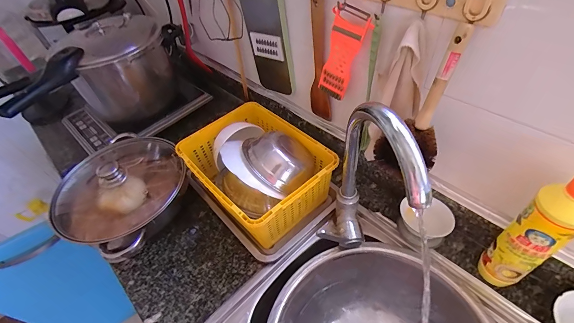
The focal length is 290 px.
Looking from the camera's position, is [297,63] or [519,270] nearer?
[519,270]

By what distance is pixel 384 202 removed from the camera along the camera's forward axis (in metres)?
0.62

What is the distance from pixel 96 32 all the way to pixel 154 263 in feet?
2.08

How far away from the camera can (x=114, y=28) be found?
2.677 feet

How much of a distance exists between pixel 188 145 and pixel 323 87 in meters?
0.31

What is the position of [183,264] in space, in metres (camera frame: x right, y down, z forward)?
(-0.200, 0.200, 0.564)

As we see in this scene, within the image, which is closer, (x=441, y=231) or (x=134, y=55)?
(x=441, y=231)

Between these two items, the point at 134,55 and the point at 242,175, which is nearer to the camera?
the point at 242,175

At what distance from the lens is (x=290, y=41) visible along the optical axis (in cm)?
62.1

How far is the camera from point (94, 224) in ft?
1.94

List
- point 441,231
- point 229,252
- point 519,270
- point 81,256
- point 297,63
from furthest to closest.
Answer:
point 81,256 → point 297,63 → point 229,252 → point 441,231 → point 519,270

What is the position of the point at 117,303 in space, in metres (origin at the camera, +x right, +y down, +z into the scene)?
(-0.587, 0.491, 1.009)

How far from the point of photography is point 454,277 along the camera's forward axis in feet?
1.59

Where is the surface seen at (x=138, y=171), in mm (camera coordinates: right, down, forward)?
(-340, 22, 672)

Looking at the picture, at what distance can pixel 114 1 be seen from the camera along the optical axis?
1298 mm

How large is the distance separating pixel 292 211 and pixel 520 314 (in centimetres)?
39.6

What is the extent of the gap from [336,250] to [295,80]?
0.39m

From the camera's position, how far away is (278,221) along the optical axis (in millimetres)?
527

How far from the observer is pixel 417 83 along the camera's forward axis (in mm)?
430

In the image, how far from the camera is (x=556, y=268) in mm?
446

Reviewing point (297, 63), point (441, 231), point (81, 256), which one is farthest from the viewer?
point (81, 256)

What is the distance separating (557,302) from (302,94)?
22.73 inches

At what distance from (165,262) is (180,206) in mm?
118
